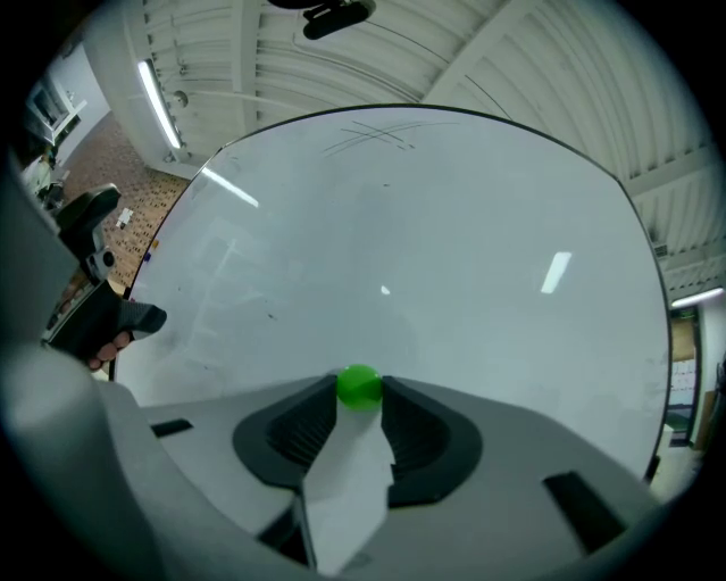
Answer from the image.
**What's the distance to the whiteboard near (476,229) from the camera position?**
~5 inches

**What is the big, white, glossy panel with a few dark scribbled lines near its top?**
A whiteboard

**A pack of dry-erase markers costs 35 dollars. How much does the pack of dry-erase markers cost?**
35 dollars

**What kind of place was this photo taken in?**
An indoor room or workspace

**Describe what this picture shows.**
A gripper holds a small round green object in front of a large whiteboard, in a room with a white ribbed ceiling, and another gripper is visible at the left.

